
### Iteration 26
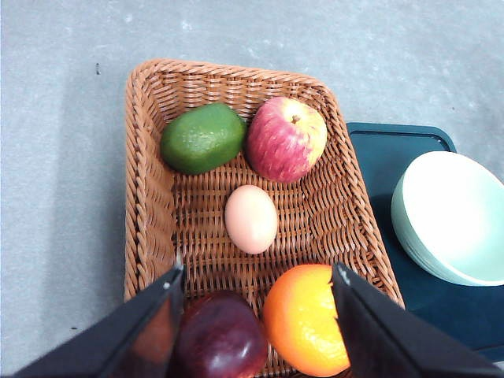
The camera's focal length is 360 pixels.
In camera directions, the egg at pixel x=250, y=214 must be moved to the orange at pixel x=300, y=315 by 3.5 cm right, 6.5 cm down and 4.8 cm back.

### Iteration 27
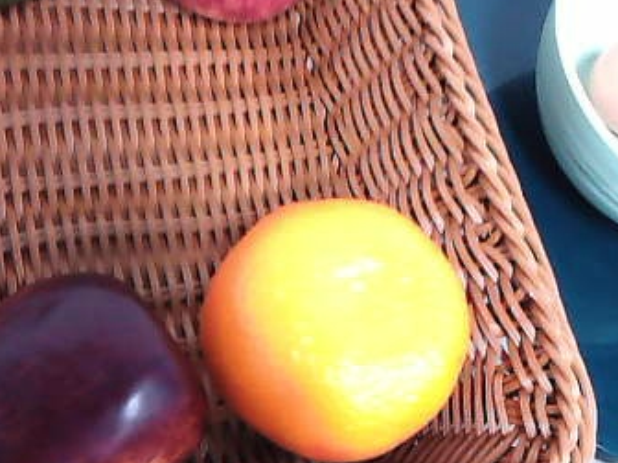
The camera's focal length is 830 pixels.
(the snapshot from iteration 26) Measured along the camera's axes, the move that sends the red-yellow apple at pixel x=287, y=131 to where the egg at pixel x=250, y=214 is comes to 3.1 cm left, 6.9 cm down and 0.7 cm back.
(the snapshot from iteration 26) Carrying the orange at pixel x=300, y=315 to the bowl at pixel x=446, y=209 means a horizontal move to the right in the frame.
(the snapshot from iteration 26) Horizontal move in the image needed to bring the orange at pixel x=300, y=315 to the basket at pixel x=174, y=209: left.
